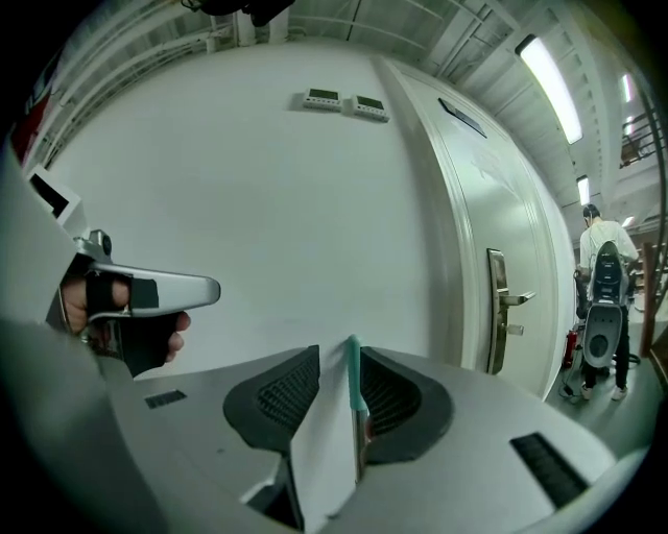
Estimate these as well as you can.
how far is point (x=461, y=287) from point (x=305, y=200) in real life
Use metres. about 0.293 meters
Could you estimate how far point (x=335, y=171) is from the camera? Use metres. about 0.239 meters
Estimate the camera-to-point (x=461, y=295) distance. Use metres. about 0.227 meters
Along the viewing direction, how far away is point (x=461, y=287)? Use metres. about 0.229 meters
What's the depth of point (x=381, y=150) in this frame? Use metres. about 0.269 meters
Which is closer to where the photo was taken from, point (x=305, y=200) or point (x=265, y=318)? point (x=265, y=318)
